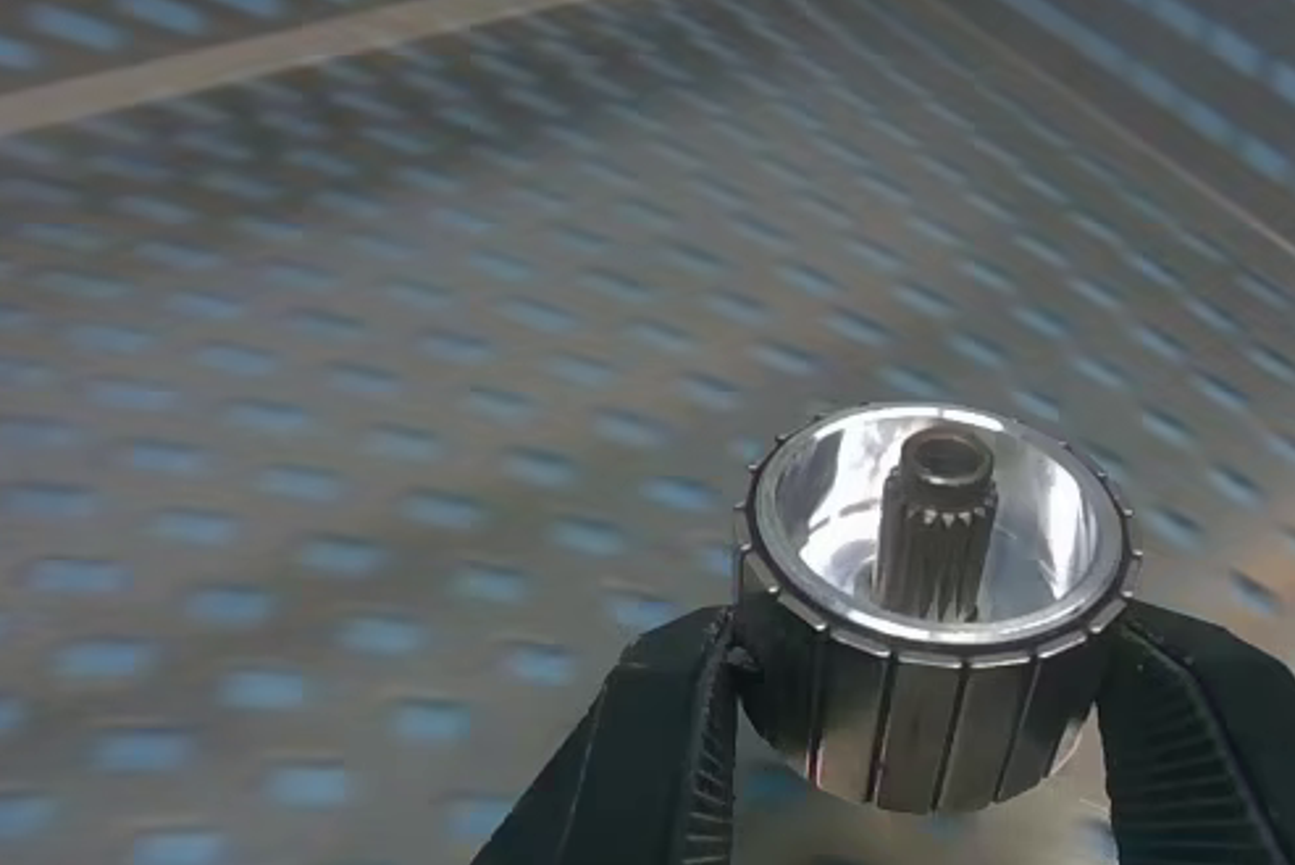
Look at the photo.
* **depth reading for the shiny ribbed metal roller:** 8.8 cm
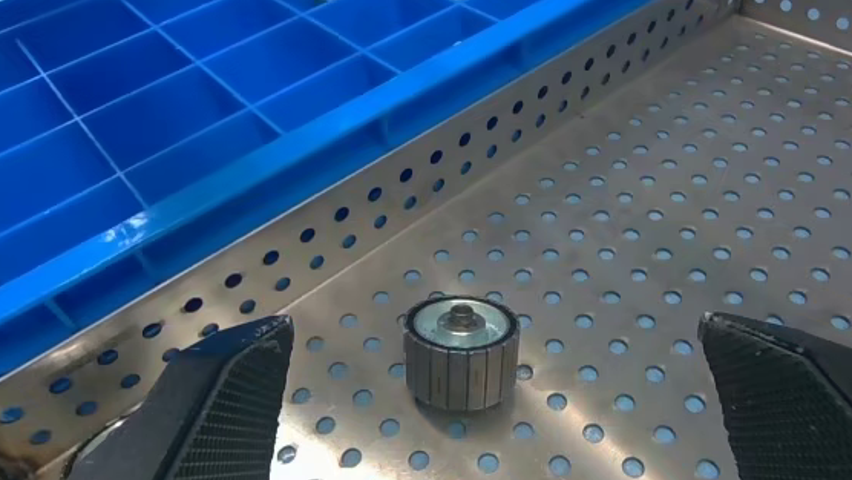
* **depth reading for the perforated square steel tray:** 29.6 cm
